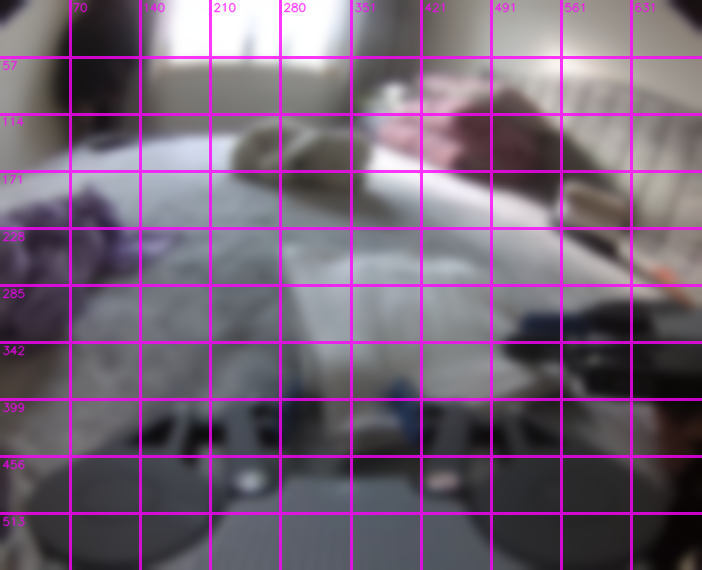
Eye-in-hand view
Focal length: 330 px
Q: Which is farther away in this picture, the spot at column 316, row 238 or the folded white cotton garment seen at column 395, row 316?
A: spot at column 316, row 238
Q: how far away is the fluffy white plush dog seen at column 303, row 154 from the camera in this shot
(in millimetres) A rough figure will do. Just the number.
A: 509
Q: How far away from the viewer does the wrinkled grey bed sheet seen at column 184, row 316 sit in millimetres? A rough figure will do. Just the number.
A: 202
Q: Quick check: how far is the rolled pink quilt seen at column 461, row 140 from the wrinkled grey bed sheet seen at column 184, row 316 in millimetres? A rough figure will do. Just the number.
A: 1216
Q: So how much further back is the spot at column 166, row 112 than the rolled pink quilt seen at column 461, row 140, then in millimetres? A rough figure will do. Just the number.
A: 806
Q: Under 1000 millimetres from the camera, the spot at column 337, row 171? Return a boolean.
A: True
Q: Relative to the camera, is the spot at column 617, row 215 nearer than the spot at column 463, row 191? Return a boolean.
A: True
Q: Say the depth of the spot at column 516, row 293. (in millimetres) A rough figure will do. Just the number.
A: 316
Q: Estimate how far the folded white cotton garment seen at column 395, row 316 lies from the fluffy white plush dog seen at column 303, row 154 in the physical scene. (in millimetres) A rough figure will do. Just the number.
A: 416
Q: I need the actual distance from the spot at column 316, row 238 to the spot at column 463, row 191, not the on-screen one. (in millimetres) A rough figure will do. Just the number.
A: 617
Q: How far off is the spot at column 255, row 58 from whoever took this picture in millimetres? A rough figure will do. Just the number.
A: 2009
